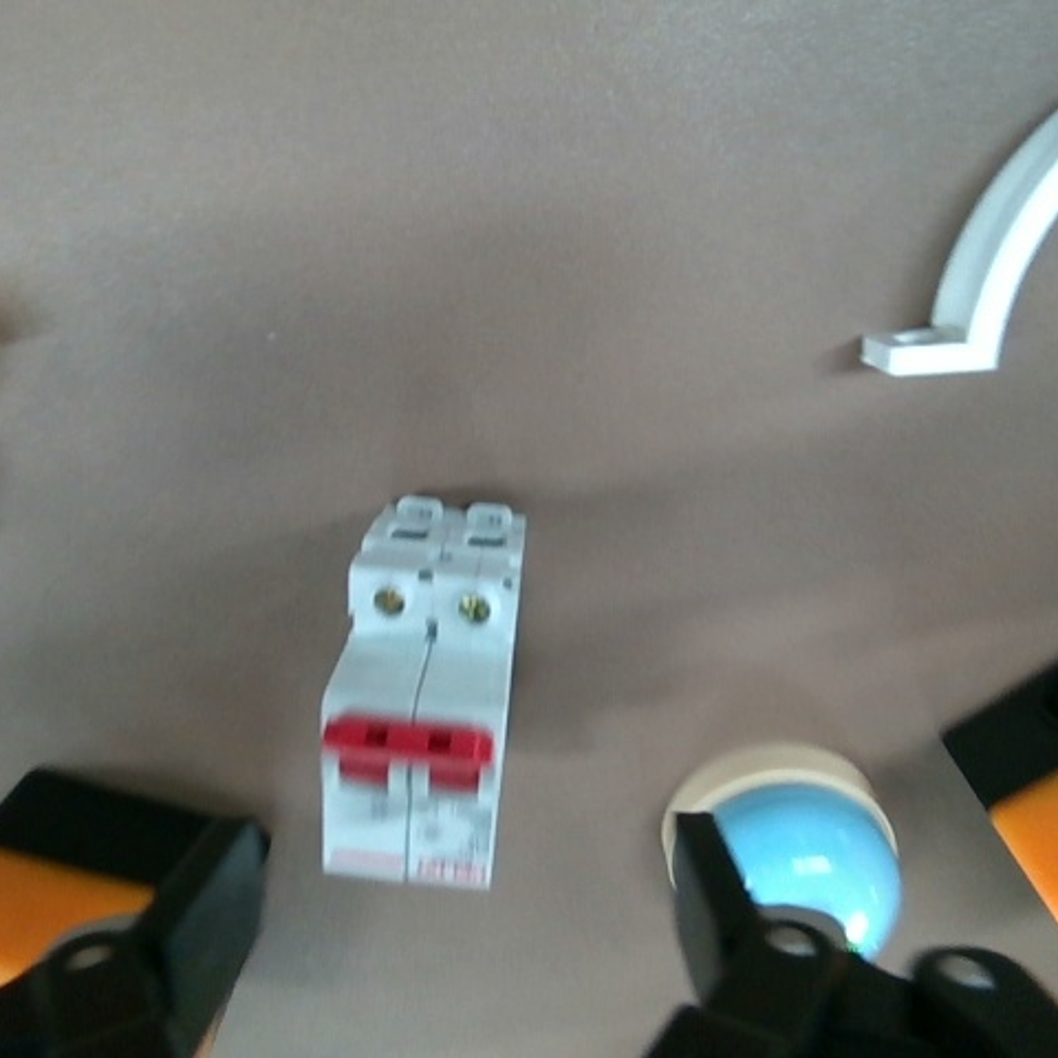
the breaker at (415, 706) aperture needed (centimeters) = 4
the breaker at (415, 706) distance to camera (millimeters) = 163
